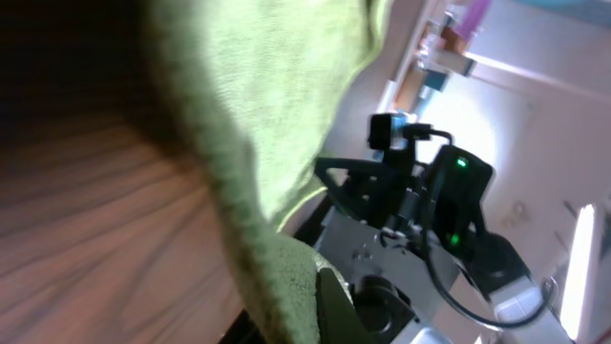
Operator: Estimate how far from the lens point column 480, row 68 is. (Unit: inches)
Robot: 118.3
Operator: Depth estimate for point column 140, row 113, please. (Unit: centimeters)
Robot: 8.9
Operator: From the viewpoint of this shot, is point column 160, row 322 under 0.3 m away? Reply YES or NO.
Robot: YES.
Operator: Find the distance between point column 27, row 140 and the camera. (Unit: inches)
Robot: 2.5
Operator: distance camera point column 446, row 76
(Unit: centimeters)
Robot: 155.0
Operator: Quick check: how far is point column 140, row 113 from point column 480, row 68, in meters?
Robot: 3.539
